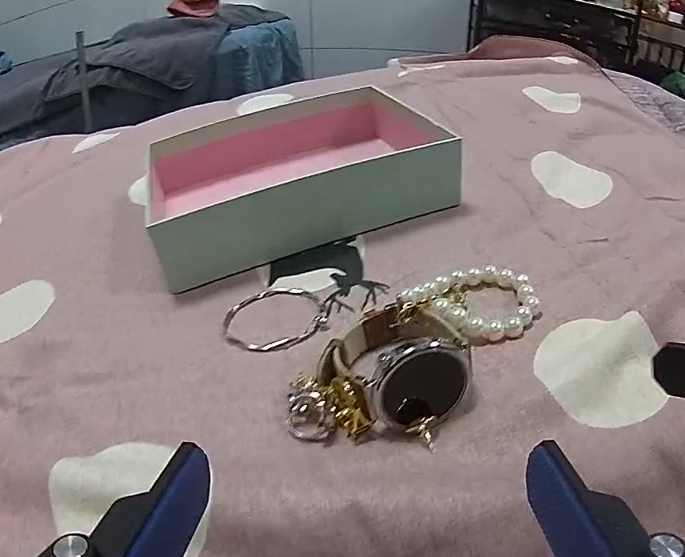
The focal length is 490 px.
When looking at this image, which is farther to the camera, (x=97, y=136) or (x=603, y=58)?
(x=603, y=58)

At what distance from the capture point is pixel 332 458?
179 mm

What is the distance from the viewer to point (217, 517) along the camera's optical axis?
0.478 feet

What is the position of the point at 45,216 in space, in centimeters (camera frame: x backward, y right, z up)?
(-37.3, -26.0, 5.8)

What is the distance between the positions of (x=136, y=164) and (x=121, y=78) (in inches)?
21.76

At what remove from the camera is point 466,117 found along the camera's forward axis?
17.50 inches

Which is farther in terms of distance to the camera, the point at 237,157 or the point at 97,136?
the point at 97,136

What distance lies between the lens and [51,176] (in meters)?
0.445

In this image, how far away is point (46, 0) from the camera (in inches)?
56.39

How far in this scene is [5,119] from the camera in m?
0.936

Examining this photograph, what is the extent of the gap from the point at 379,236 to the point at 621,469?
201 mm

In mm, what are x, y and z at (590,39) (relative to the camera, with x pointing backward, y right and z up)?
(-857, 513, 516)

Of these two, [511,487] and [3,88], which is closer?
[511,487]

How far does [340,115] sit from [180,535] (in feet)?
1.248

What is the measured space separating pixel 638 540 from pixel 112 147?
545mm

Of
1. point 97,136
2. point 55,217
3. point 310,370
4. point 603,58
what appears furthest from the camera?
point 603,58

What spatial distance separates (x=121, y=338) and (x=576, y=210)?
0.960 ft

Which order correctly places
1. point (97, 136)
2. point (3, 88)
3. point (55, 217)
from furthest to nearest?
point (3, 88), point (97, 136), point (55, 217)

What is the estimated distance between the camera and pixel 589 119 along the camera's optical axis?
0.427 meters

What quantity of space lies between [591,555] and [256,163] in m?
0.393

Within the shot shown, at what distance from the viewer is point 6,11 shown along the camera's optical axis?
1460mm

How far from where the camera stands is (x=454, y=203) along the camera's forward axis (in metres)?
0.323

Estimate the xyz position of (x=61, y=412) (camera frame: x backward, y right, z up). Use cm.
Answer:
(-19.8, -13.3, -6.0)
